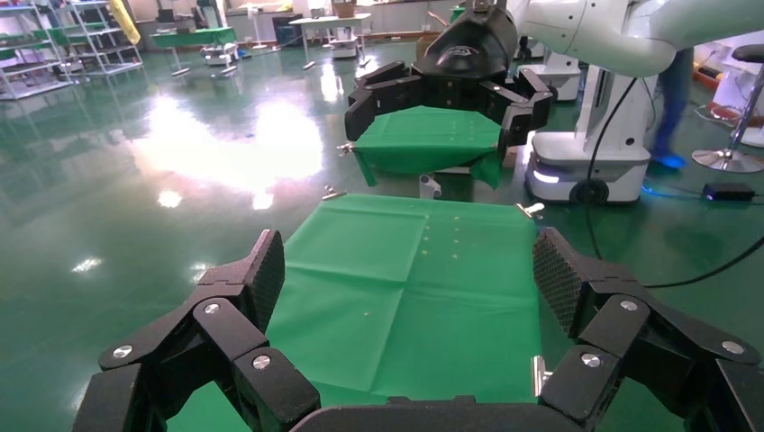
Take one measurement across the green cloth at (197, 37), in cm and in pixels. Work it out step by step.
Actual size ≈ 120.6 cm
Edges: (154, 40), (234, 35)
Apparent size = √((234 - 154)² + (40 - 35)²) = 80 px
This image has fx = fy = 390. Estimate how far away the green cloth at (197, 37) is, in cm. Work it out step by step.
Distance = focal length · actual size / apparent size = 390 · 120.6 / 80 = 587.9 cm
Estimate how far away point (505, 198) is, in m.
2.301
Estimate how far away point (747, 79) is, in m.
2.784
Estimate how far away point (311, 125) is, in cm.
365.4
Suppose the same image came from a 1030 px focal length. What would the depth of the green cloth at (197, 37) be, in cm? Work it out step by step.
Distance = focal length · actual size / apparent size = 1030 · 120.6 / 80 = 1552.7 cm
